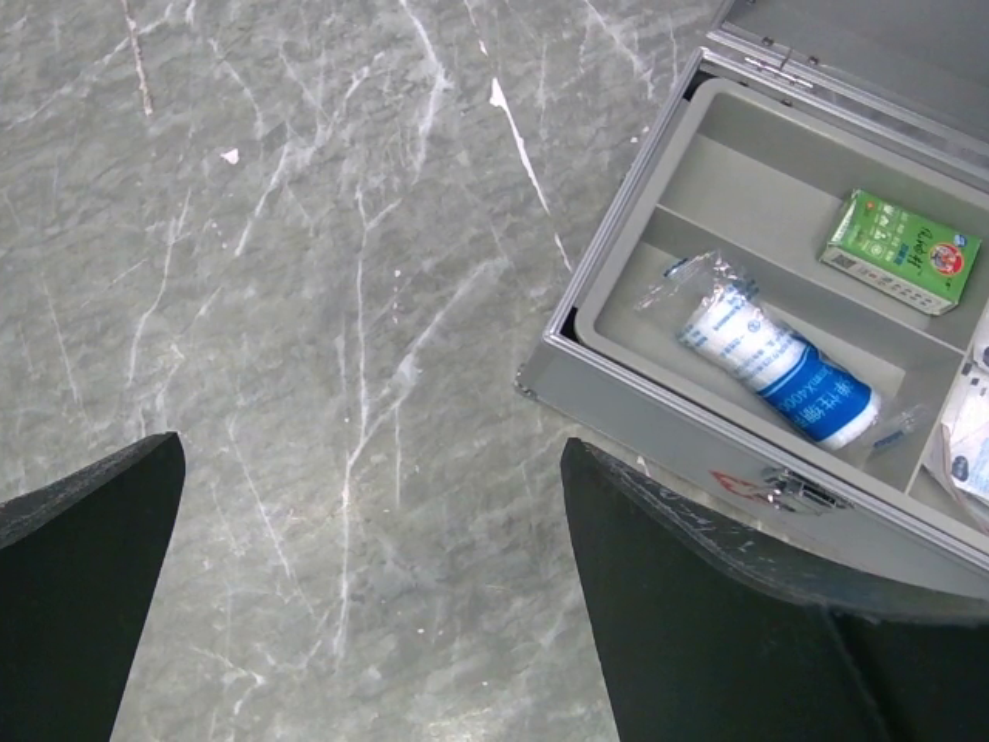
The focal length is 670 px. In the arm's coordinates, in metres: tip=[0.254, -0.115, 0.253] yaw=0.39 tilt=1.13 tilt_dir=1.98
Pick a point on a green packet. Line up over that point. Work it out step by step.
Green packet: pixel (910, 255)
Where the gripper would land: (399, 508)
Error right in the picture ≈ 0.231 m
Error up in the picture ≈ 0.107 m
Picture right, in the arm's axes = (cos(yaw), sin(yaw)) = (cos(0.39), sin(0.39)) = (0.925, 0.380)
Picture up, in the arm's axes = (-sin(yaw), cos(yaw)) = (-0.380, 0.925)
Move = error right × picture right + error up × picture up = 0.231 × (0.925, 0.380) + 0.107 × (-0.380, 0.925) = (0.173, 0.187) m
New position = tip + move = (0.254, -0.115) + (0.173, 0.187) = (0.427, 0.072) m
Distance to move = √(0.173² + 0.187²) = 0.255 m
Already lined up (within 0.02 m)? 0.255 ≥ 0.02, so no
